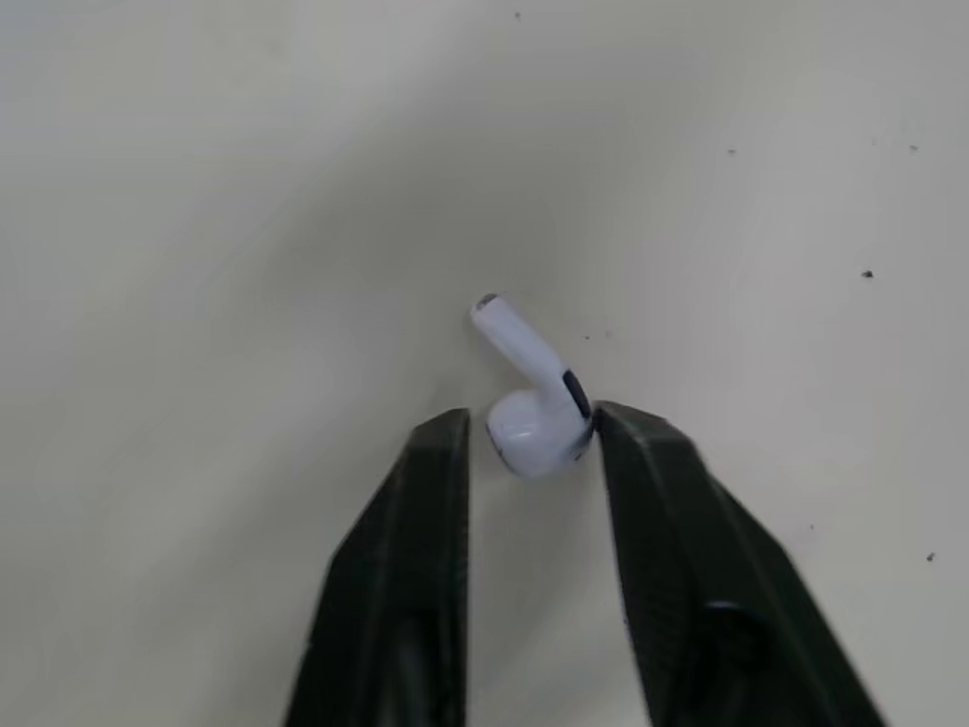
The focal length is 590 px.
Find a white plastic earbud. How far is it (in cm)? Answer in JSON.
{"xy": [539, 427], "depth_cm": 9.3}
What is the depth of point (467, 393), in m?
0.10
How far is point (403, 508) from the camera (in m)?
0.07
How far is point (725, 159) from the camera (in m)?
0.10
